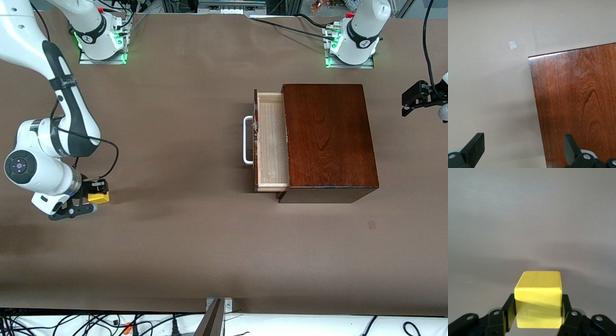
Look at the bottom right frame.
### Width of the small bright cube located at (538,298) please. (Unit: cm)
4.8 centimeters

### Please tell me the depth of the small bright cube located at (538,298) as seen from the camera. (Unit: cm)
13.8 centimeters

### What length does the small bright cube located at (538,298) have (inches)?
2.7 inches

